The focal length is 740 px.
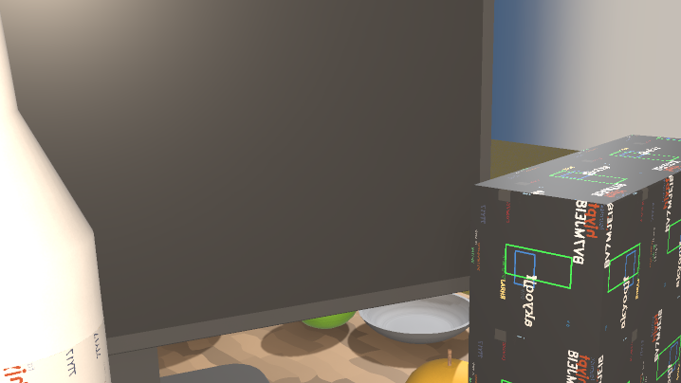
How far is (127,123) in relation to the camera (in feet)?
1.381

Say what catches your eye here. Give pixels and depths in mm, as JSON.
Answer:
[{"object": "bowl", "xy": [420, 319], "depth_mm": 660}]

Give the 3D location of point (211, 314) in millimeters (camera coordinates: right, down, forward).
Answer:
(-82, 78, 463)

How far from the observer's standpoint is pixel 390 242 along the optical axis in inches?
19.72

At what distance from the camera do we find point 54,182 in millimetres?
279

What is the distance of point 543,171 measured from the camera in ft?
1.111

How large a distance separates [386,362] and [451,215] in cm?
14.6

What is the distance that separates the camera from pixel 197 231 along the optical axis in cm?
44.9

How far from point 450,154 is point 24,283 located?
316 millimetres

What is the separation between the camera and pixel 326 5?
0.451 m

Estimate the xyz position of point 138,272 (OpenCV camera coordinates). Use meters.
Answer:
(-0.122, 0.049, 0.440)

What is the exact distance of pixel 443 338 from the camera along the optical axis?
1.967ft

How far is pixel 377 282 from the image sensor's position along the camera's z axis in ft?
1.652

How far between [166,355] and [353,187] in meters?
0.243
